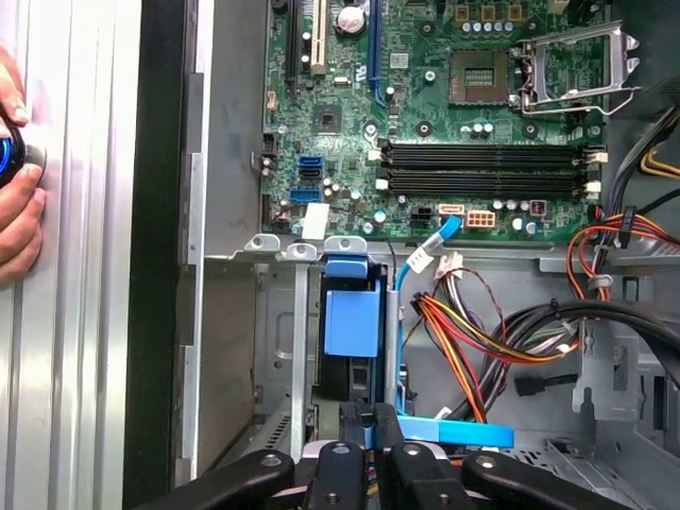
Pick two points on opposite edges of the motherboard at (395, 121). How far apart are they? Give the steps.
True size ≈ 24.4 cm
Endpoints: (264, 121), (602, 121)
Size in pixels = 602 - 264 = 338 px
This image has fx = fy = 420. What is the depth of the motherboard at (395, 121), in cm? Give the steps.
Depth = focal length · true size / size in pixels = 420 · 24.4 / 338 = 30.3 cm
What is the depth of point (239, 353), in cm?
28.8
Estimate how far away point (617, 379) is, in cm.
25.1
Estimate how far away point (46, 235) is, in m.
0.35
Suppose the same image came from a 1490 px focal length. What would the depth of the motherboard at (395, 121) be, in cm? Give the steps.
Depth = focal length · true size / size in pixels = 1490 · 24.4 / 338 = 107.6 cm
